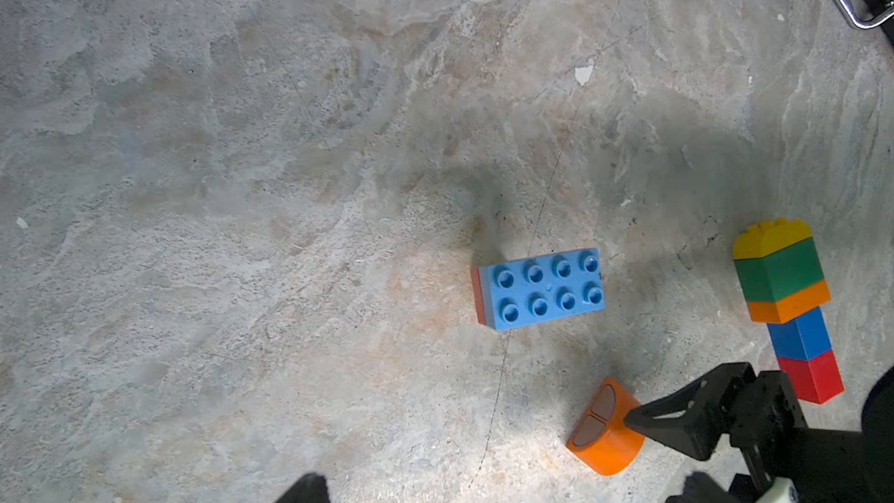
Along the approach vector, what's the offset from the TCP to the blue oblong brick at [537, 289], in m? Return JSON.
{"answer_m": 0.123}
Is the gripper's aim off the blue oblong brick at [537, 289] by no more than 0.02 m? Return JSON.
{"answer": false}
